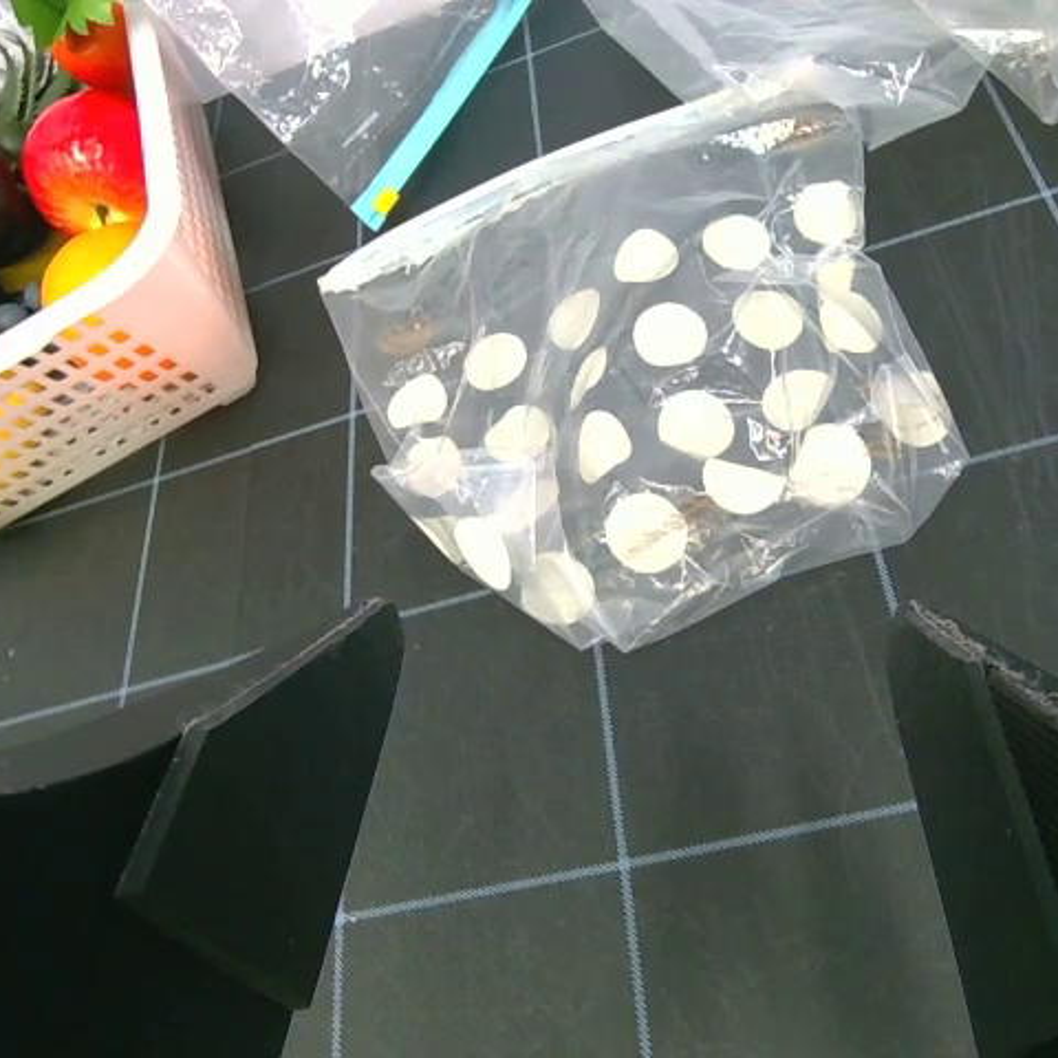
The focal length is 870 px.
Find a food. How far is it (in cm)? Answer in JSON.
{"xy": [91, 252], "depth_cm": 37.9}
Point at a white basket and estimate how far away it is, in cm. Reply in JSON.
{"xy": [135, 353], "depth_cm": 36.0}
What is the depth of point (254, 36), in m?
0.40
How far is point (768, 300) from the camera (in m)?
0.34
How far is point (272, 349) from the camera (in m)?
0.43
